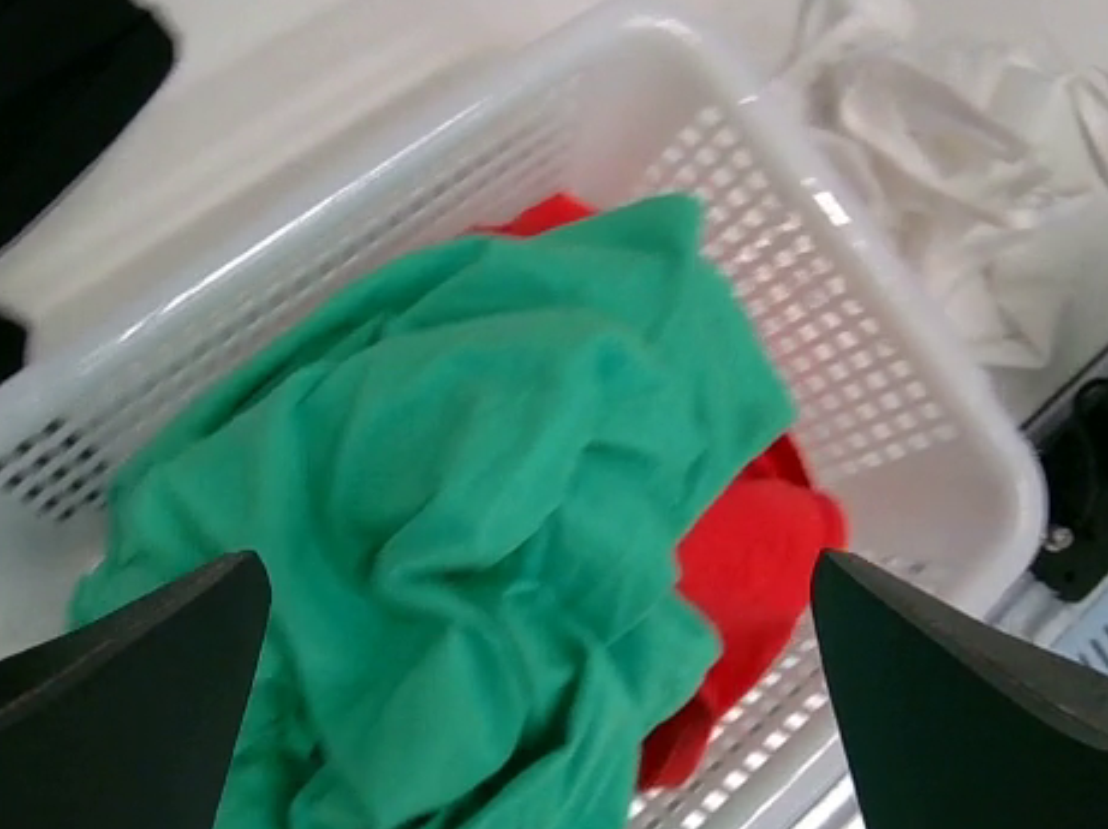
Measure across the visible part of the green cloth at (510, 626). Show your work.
True size ≈ 20.2 cm
Endpoints: (315, 313), (626, 810)
Size in the image = √((626 - 315)² + (810 - 313)²) = 586 px
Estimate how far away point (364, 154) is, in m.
0.318
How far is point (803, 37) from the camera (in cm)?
48.5
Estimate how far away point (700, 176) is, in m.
0.384
